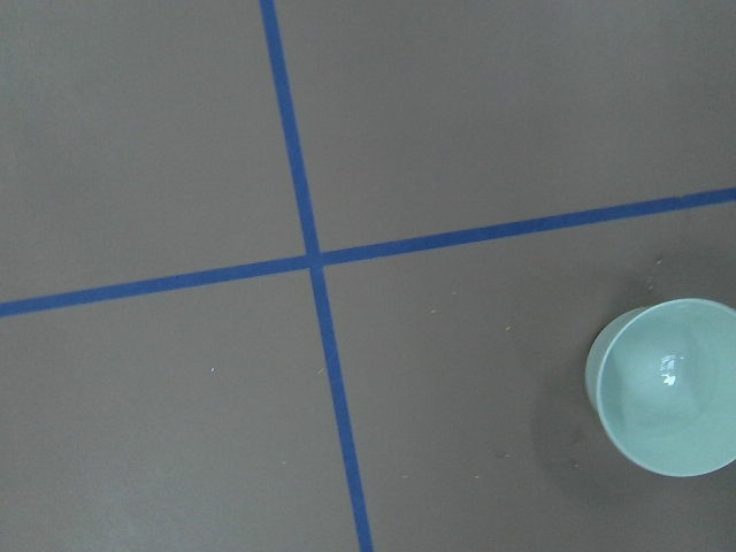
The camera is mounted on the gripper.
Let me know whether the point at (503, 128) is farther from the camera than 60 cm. No
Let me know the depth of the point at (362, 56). 37.4 cm
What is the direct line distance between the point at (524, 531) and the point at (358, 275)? 23.3 cm
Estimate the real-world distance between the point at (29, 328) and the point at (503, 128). 36.9 cm
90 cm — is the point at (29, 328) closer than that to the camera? Yes
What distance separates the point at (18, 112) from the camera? 37.1 cm
